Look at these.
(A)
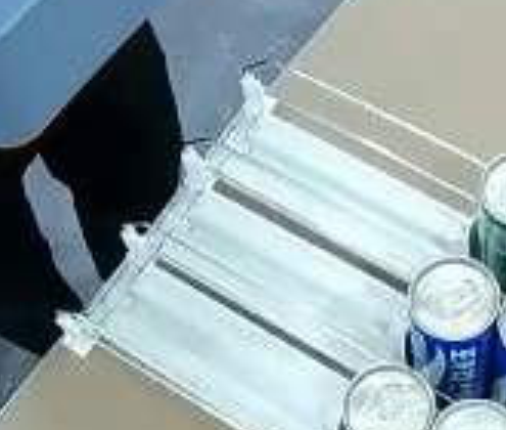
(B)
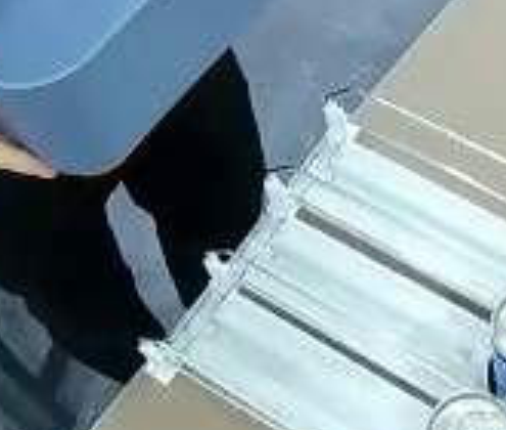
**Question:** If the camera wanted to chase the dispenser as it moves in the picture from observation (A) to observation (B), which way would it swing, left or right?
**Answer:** right

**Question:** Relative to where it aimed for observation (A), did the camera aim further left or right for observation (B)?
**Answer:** left

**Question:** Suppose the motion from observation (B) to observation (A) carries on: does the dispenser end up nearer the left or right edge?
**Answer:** left

